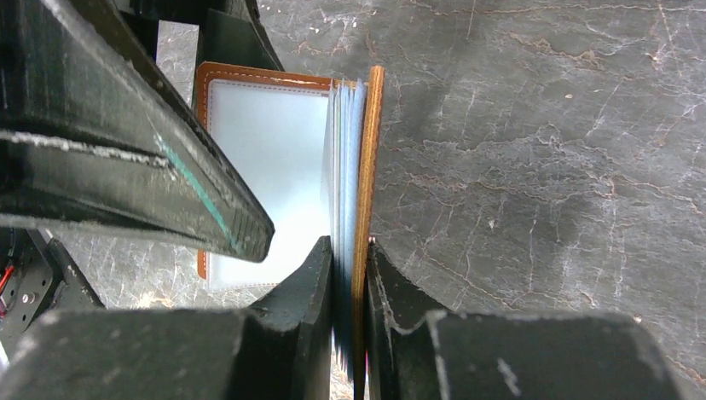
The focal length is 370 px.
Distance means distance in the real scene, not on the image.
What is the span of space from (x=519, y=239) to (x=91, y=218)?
17.6 centimetres

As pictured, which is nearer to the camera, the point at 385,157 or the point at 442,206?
the point at 442,206

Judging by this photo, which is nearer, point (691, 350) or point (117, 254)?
point (691, 350)

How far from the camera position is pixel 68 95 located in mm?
91

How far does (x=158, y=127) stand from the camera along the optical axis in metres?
0.09

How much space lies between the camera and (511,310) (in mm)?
178

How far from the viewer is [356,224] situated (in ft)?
0.36

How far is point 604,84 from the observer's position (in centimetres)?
18.0

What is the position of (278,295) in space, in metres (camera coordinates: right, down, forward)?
(-0.018, 0.023, 0.088)

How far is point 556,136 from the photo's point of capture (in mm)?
185

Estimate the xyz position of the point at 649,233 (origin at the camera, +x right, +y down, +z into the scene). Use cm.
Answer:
(13.0, 1.5, 16.0)

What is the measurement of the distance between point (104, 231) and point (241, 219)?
3.8 cm

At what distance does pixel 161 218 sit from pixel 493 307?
154mm

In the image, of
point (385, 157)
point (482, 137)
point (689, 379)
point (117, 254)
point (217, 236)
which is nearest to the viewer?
point (217, 236)

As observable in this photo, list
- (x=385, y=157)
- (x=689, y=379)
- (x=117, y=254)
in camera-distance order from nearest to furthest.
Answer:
(x=689, y=379)
(x=385, y=157)
(x=117, y=254)

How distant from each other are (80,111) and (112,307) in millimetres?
283

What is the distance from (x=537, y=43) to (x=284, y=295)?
19.4 cm

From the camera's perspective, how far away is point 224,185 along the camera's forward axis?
9.9cm

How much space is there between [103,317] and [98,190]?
0.271 feet

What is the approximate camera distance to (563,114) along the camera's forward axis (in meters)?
0.19

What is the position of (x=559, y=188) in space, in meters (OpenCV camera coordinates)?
(0.101, -0.006, 0.180)

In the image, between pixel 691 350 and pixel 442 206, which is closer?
pixel 691 350

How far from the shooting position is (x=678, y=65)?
16.8 cm
